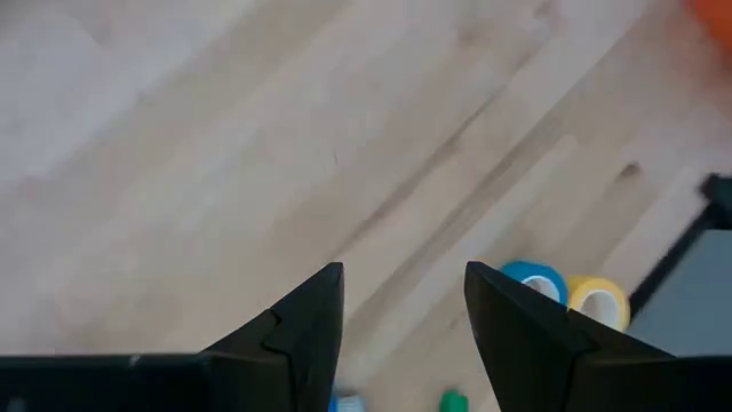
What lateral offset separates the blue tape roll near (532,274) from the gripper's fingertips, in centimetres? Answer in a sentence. Measured sideways from the fingers, the position of the blue tape roll near (532,274) is 12.7 centimetres to the right.
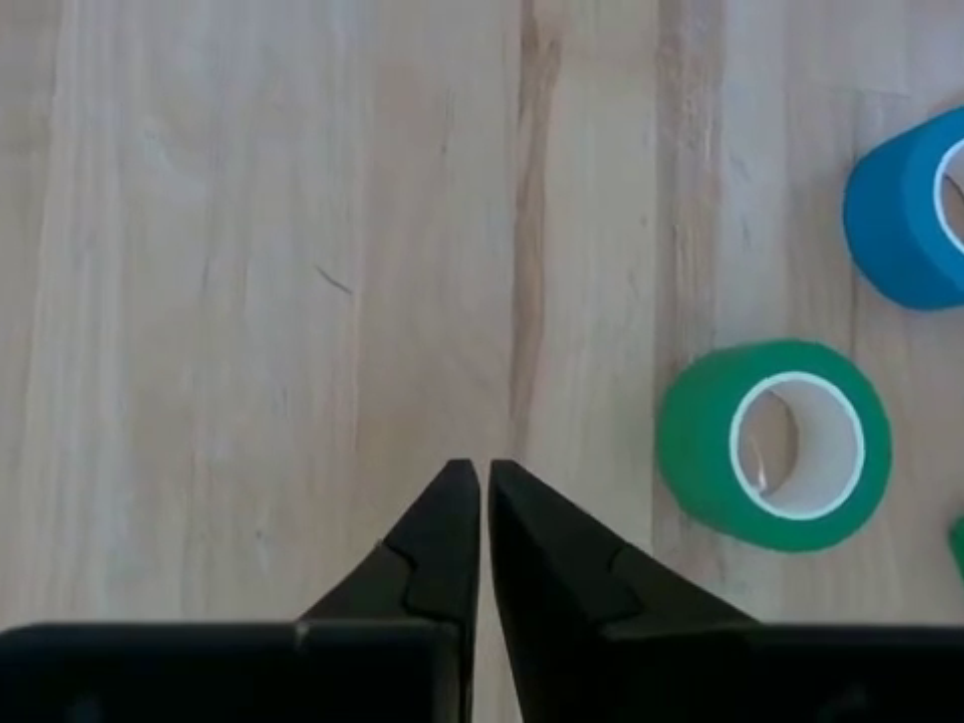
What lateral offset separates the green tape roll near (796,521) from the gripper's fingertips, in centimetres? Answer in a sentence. Measured sideways from the fingers, the position of the green tape roll near (796,521) is 9.7 centimetres to the right.
